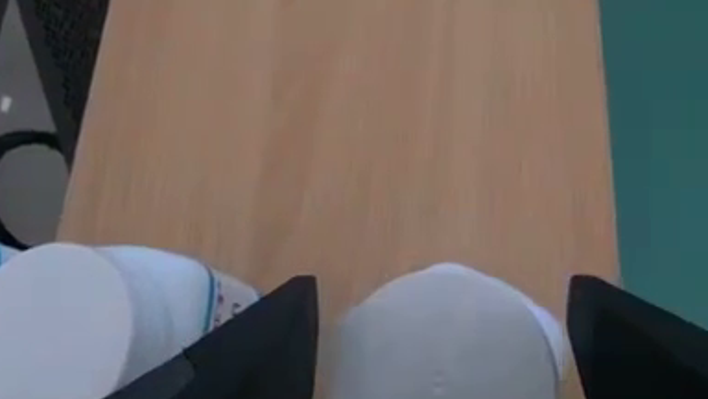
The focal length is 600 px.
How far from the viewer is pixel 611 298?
90mm

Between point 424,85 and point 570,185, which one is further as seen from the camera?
point 424,85

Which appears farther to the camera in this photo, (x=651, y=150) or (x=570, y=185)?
(x=651, y=150)

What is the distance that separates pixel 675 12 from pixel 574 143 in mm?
222

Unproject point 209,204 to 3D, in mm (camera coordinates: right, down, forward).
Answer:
(-51, 2, 216)

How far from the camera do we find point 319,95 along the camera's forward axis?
0.719 ft

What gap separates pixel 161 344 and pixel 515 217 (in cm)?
11.5

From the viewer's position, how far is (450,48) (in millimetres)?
213

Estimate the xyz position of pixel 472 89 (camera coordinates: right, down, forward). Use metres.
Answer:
(0.042, -0.038, 0.206)

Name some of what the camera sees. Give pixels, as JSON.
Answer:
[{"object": "white bottle", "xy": [439, 390]}]

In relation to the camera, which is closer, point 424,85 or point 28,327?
point 28,327

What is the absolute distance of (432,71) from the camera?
212 mm

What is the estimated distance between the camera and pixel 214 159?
0.724ft

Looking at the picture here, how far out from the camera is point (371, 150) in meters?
0.208

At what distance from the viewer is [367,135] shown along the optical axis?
210mm

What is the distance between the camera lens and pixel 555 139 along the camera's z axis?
0.194 metres

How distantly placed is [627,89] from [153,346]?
31.4cm

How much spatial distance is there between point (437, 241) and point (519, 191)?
3.1 cm
